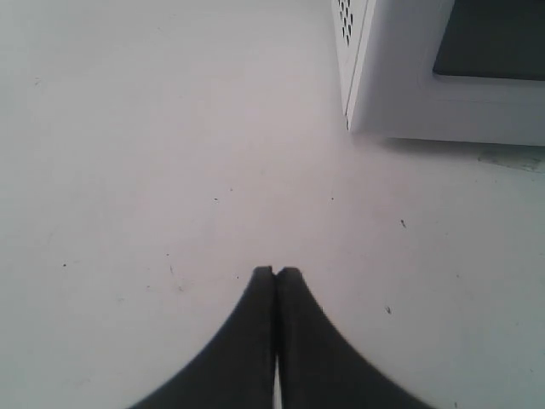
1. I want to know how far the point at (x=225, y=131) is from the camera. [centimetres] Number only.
37.4
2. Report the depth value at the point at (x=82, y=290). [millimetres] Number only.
249
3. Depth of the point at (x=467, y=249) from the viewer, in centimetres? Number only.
28.6
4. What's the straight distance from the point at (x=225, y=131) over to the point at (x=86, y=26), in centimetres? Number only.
28.4
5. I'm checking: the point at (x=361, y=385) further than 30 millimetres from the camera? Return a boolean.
true
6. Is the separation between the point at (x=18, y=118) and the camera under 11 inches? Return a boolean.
false
